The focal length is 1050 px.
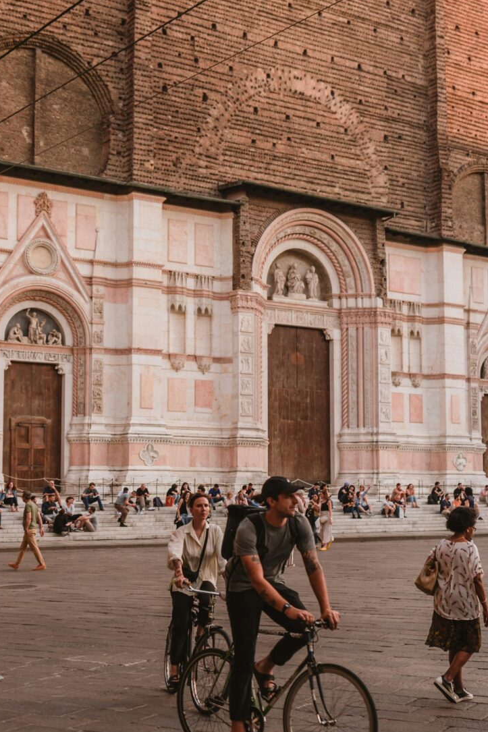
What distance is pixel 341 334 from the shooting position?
29.3m

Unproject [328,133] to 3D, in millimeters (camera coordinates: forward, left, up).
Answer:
(29251, -2355, 6481)

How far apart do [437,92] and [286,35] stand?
5199mm

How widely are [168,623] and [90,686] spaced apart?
10.9 feet

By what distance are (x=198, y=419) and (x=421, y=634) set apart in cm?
1697

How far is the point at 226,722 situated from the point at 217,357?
21.3 m

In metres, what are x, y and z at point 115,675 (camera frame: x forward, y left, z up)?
(7.59, 0.93, -2.24)

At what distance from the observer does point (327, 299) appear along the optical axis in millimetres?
29412

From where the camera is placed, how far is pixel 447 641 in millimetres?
6622

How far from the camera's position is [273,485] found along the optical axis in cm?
520

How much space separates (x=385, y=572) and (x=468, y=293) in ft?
56.7

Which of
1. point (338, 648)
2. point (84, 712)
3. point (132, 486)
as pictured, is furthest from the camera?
point (132, 486)

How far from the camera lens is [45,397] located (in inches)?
981

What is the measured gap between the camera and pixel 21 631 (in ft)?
32.1

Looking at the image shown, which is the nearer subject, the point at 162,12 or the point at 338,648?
the point at 338,648

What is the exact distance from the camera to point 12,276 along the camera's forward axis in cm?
2434

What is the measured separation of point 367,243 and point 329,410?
481cm

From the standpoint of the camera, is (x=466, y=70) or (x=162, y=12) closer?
(x=162, y=12)

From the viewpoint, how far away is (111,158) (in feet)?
84.9

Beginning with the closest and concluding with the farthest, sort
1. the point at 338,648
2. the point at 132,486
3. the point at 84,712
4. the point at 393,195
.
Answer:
the point at 84,712
the point at 338,648
the point at 132,486
the point at 393,195

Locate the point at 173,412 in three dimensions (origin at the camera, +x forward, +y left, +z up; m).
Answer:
(25.88, 1.72, -1.15)

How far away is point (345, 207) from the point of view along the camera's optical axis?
28667 mm

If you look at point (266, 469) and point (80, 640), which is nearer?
point (80, 640)
